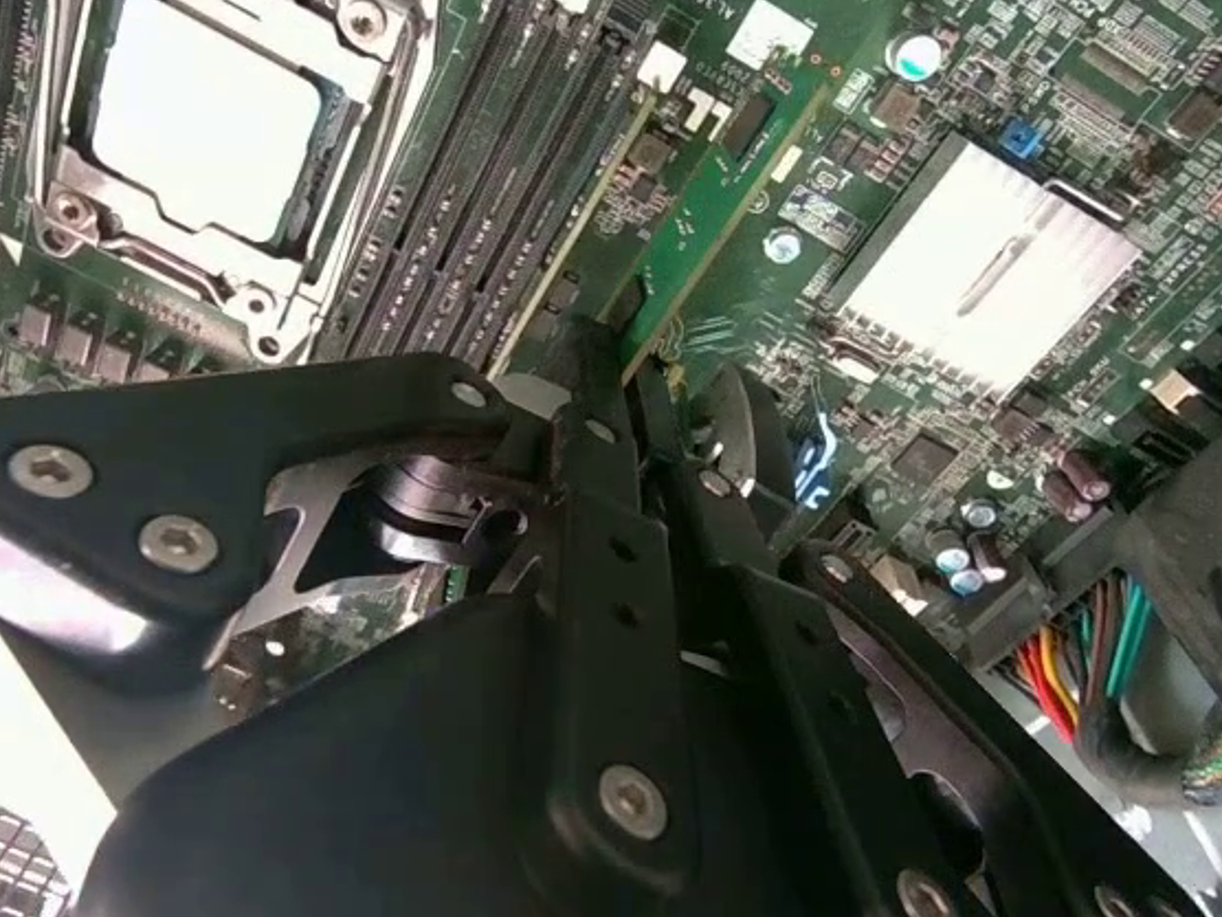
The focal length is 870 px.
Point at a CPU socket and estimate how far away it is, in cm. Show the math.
Location: (234, 80)
Edges: (39, 86), (393, 165)
Apparent size = √((393 - 39)² + (165 - 86)²) = 363 px
Physical size ≈ 7.8 cm
Distance from the camera = focal length · physical size / apparent size = 870 · 7.8 / 363 = 18.7 cm
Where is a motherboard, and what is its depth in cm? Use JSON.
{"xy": [904, 161], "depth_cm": 18.0}
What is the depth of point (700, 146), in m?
0.183
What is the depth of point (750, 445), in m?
0.153
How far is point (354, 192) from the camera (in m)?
0.194
